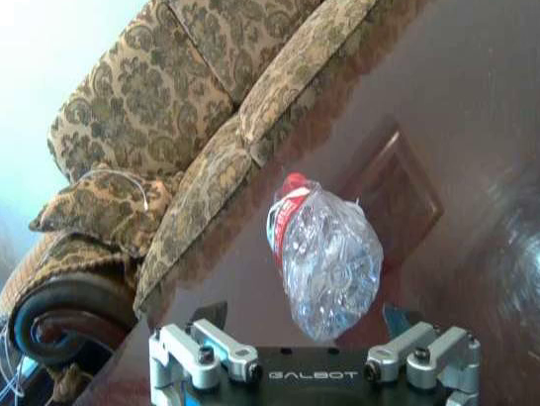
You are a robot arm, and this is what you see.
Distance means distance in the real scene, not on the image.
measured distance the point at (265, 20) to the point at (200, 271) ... 106 centimetres
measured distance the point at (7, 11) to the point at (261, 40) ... 118 centimetres
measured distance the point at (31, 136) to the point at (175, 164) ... 83 centimetres
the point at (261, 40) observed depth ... 137 centimetres
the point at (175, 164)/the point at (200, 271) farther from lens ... The point at (175, 164)
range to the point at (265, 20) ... 136 centimetres
